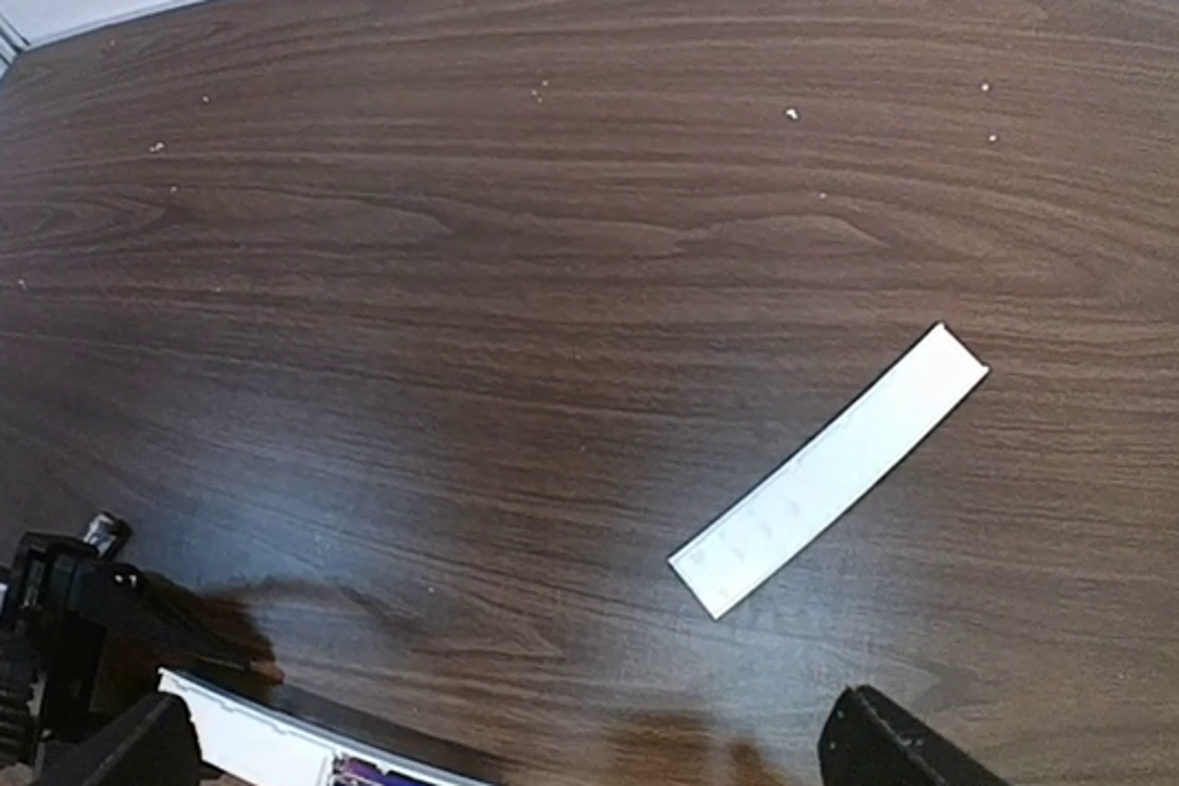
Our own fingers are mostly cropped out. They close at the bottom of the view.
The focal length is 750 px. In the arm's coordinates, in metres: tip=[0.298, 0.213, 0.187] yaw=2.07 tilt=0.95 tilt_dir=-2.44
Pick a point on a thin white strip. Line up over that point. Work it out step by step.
Thin white strip: at (760, 534)
Spot straight below the gripper: (653, 731)
Error right in the image ≈ 0.045 m
Error up in the image ≈ 0.069 m
Image right, in the arm's axes = (cos(yaw), sin(yaw)) = (cos(2.07), sin(2.07)) = (-0.479, 0.878)
Image up, in the arm's axes = (-sin(yaw), cos(yaw)) = (-0.878, -0.479)
Move = error right × image right + error up × image up = 0.045 × (-0.479, 0.878) + 0.069 × (-0.878, -0.479) = (-0.082, 0.006) m
Target = tip + move = (0.298, 0.213) + (-0.082, 0.006) = (0.216, 0.219) m
Distance to move = √((-0.082)² + 0.006²) = 0.082 m
Lined up before moving (within 0.02 m)? 0.082 ≥ 0.02, so no
